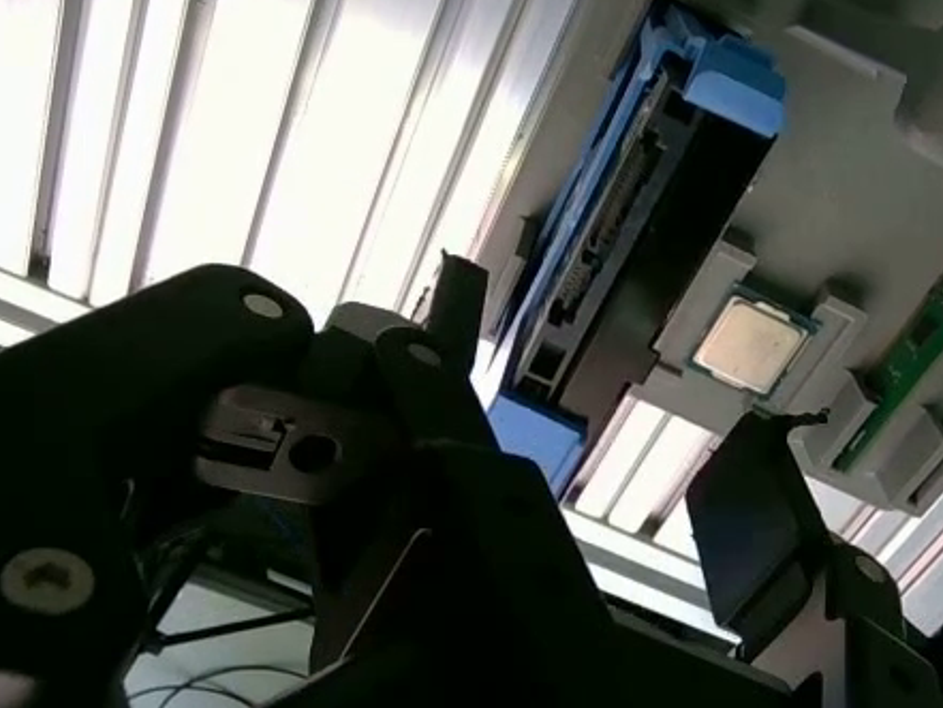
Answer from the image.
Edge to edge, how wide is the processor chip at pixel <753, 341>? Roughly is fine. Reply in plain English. 3 cm, roughly.
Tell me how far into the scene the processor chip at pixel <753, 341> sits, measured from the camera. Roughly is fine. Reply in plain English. Roughly 31 cm.
